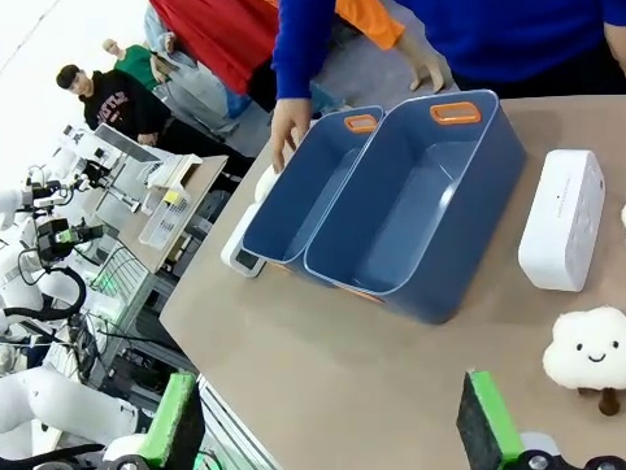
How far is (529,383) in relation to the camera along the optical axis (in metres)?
0.389

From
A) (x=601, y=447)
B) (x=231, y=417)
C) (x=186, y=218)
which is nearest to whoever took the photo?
(x=601, y=447)

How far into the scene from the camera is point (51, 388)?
786 millimetres

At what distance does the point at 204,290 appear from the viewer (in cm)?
101.6

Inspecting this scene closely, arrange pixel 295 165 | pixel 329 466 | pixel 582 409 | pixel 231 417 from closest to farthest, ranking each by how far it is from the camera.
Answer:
pixel 582 409, pixel 329 466, pixel 295 165, pixel 231 417

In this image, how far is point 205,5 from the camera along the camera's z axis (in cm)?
215.7

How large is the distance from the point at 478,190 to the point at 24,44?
189.13 inches

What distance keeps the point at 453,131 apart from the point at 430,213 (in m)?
0.124

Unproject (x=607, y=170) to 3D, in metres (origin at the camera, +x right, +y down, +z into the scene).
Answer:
(0.320, -0.073, 0.442)

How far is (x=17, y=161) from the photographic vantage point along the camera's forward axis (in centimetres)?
390.1

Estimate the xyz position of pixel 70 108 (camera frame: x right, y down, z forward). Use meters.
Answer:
(-2.389, -1.272, 4.127)

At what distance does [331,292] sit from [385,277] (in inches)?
4.23

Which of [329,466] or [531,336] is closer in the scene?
[531,336]

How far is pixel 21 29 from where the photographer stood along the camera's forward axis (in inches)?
146.05

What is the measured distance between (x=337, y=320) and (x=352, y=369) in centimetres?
8.9

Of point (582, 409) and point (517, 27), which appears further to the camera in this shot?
point (517, 27)

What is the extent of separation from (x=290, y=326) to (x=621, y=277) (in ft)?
1.573

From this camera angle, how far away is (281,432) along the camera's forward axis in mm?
593

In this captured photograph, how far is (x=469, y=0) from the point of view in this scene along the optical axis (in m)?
0.587

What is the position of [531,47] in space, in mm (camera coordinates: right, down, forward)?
(329, -287, 621)

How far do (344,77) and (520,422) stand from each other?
10.814ft

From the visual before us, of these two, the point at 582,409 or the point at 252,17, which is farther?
the point at 252,17

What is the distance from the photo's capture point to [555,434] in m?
0.342
